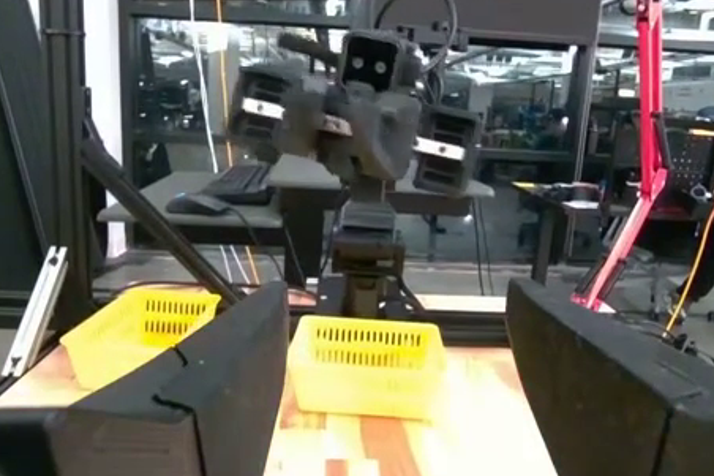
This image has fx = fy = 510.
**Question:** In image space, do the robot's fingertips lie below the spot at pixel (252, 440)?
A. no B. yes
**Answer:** A.

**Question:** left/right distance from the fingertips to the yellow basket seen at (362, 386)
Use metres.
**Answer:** 0.005 meters to the left.

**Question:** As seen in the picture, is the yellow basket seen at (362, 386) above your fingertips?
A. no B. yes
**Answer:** A.

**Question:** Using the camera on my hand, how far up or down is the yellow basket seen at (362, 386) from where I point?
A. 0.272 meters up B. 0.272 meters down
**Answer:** B.

